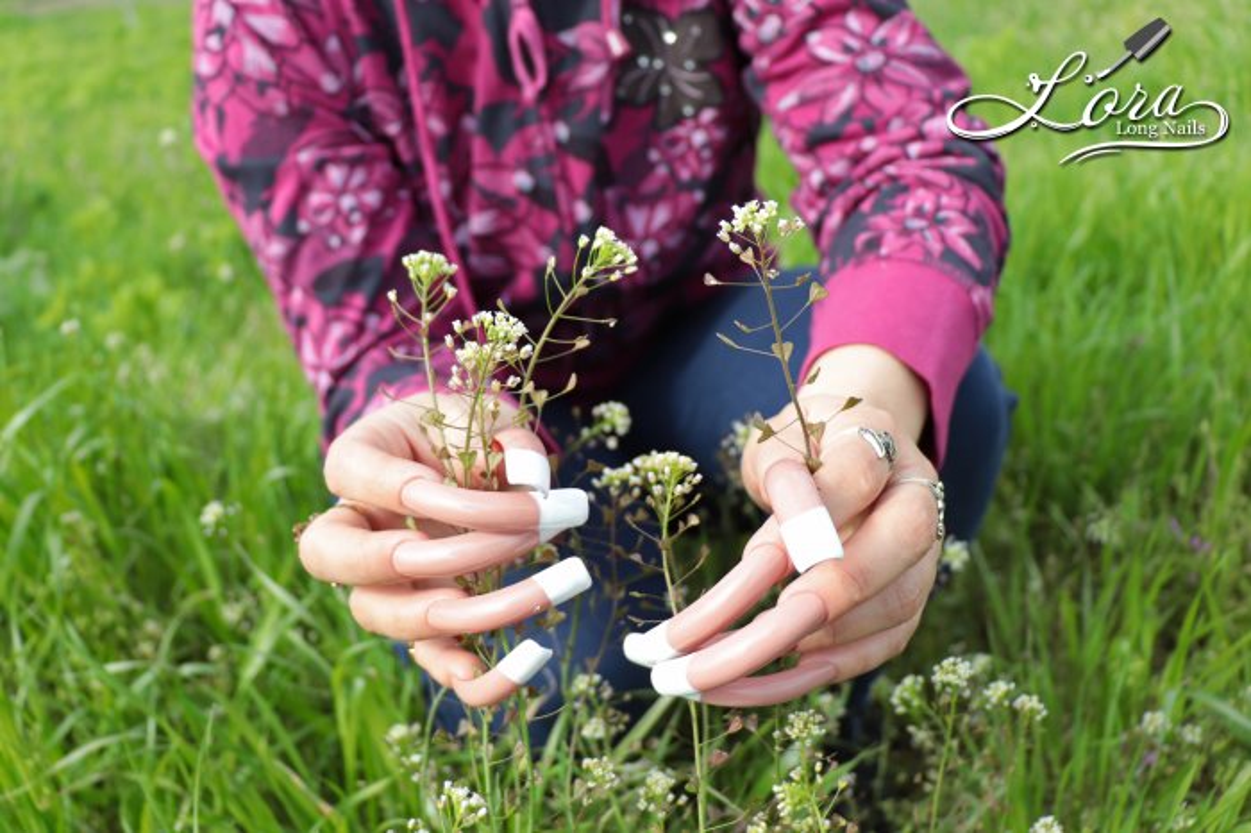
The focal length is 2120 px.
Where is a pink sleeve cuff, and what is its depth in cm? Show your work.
Location: (903, 328)
Endpoints: (835, 274), (962, 376)
Apparent size = sqrt((962 - 835)**2 + (376 - 274)**2) = 163 px
True size ~ 5.8 cm
Depth = focal length * true size / apparent size = 2120 * 5.8 / 163 = 75.4 cm
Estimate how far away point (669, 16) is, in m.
0.880
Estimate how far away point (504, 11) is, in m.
0.860
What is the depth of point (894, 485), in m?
0.646
